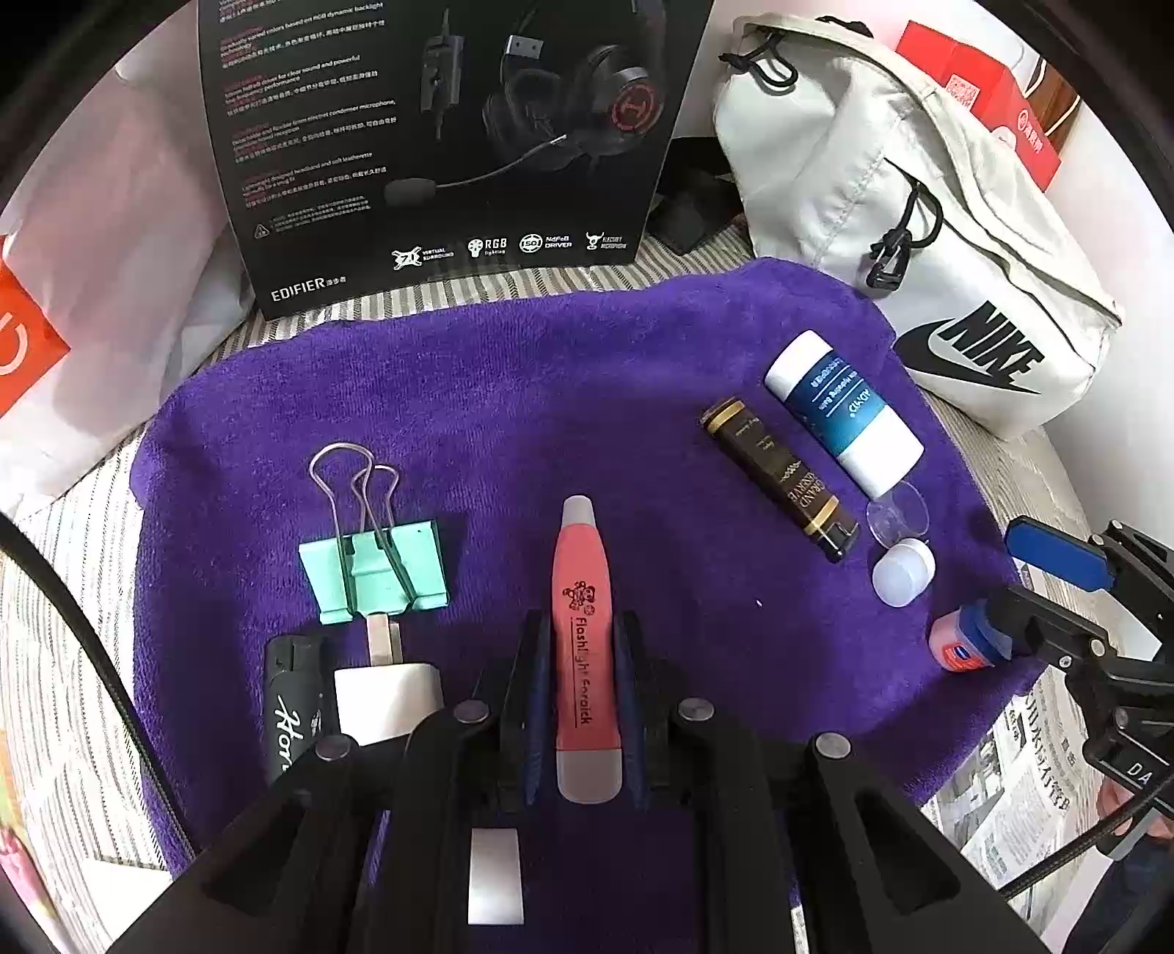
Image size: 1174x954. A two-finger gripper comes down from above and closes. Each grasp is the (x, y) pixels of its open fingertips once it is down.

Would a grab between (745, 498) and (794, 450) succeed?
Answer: Yes

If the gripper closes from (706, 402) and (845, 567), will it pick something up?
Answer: Yes

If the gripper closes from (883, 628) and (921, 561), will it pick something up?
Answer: Yes

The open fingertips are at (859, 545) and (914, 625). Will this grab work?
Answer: Yes

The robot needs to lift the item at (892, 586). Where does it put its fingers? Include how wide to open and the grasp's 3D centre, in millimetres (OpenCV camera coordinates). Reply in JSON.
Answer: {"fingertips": [[886, 522], [897, 636]], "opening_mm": 52, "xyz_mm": [132, 28, 155]}

